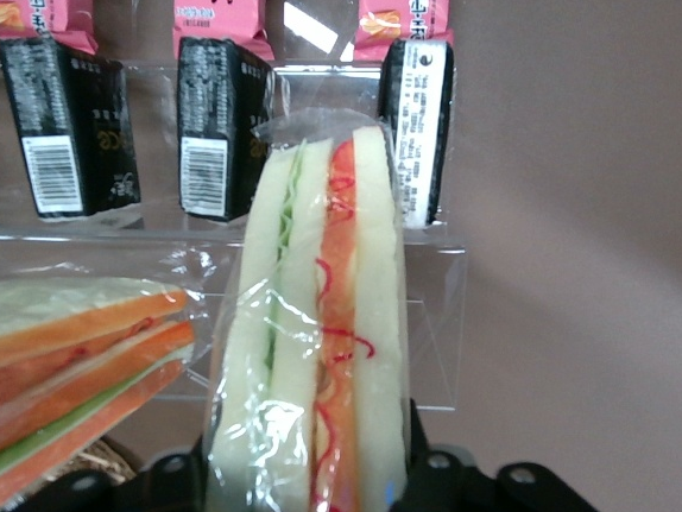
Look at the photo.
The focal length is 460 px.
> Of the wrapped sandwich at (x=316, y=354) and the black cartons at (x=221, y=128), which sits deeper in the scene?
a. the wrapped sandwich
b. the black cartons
b. the black cartons
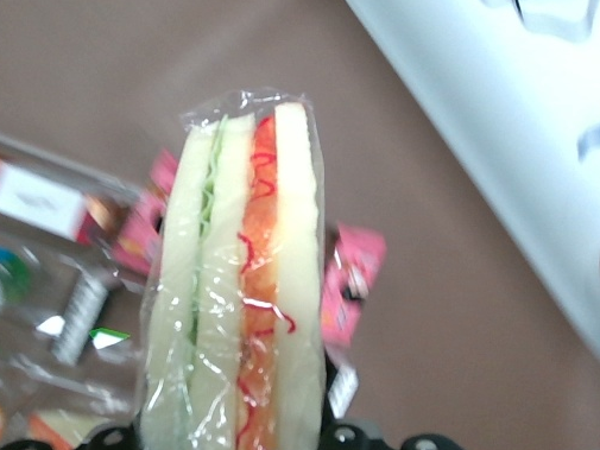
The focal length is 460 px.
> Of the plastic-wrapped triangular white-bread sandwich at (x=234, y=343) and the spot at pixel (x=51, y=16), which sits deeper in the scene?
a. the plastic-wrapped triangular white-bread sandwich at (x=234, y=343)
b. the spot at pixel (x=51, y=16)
b. the spot at pixel (x=51, y=16)
